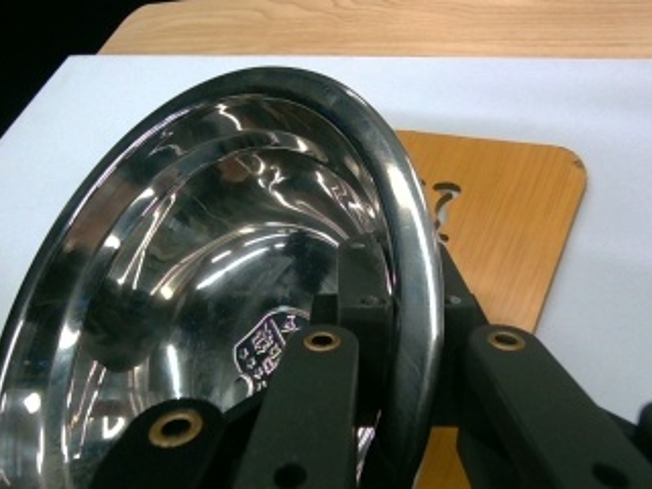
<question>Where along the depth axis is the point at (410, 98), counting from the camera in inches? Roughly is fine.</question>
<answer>8</answer>
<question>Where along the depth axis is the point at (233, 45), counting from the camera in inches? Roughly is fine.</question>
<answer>13</answer>
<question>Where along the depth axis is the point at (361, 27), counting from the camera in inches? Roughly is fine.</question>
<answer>11</answer>
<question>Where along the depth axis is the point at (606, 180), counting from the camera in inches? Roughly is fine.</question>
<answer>5</answer>
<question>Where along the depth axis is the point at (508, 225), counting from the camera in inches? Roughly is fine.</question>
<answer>6</answer>
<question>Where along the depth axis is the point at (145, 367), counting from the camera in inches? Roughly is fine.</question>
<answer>6</answer>
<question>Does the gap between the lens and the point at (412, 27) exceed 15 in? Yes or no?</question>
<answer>No</answer>
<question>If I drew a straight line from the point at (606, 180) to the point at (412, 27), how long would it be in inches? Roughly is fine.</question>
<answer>6</answer>
